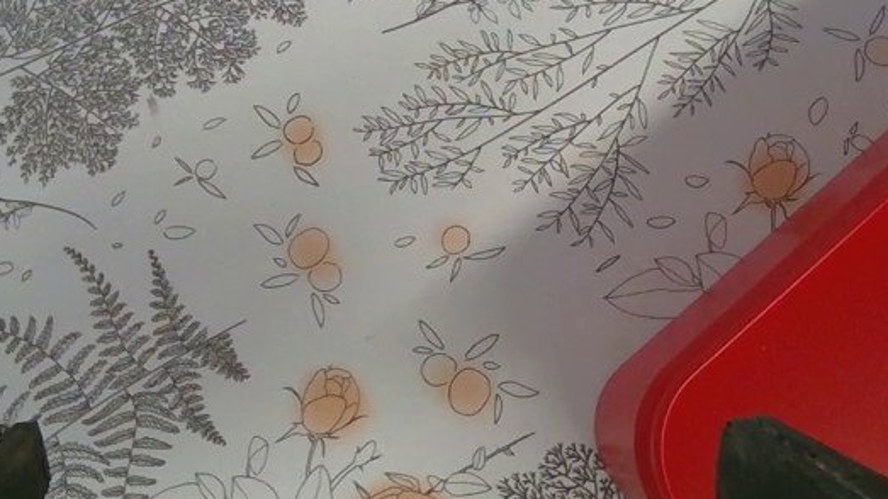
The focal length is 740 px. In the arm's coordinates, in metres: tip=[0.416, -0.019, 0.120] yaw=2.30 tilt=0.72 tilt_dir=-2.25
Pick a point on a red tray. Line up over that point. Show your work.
Red tray: pixel (887, 330)
Going straight down, the gripper lands at: (434, 429)
Offset right in the picture ~ 0.102 m
Offset up in the picture ~ 0.021 m
Picture right, in the arm's axes = (cos(yaw), sin(yaw)) = (cos(2.30), sin(2.30)) = (-0.666, 0.746)
Picture up, in the arm's axes = (-sin(yaw), cos(yaw)) = (-0.746, -0.666)
Move = offset right * picture right + offset up * picture up = 0.102 * (-0.666, 0.746) + 0.021 * (-0.746, -0.666) = (-0.084, 0.062) m
Target = tip + move = (0.416, -0.019) + (-0.084, 0.062) = (0.332, 0.043) m
Length of the move = sqrt((-0.084)**2 + 0.062**2) = 0.104 m
Already lined up (within 0.02 m)? 0.104 >= 0.02, so no
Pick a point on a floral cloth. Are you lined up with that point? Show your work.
Floral cloth: pixel (223, 126)
Going straight down, the gripper lands at: (434, 429)
Offset right in the picture ~ -0.064 m
Offset up in the picture ~ 0.091 m
Picture right, in the arm's axes = (cos(yaw), sin(yaw)) = (cos(2.30), sin(2.30)) = (-0.666, 0.746)
Picture up, in the arm's axes = (-sin(yaw), cos(yaw)) = (-0.746, -0.666)
Move = offset right * picture right + offset up * picture up = -0.064 * (-0.666, 0.746) + 0.091 * (-0.746, -0.666) = (-0.025, -0.108) m
Target = tip + move = (0.416, -0.019) + (-0.025, -0.108) = (0.391, -0.127) m
Length of the move = sqrt((-0.025)**2 + (-0.108)**2) = 0.111 m
Lined up (within 0.02 m)? 0.111 >= 0.02, so no
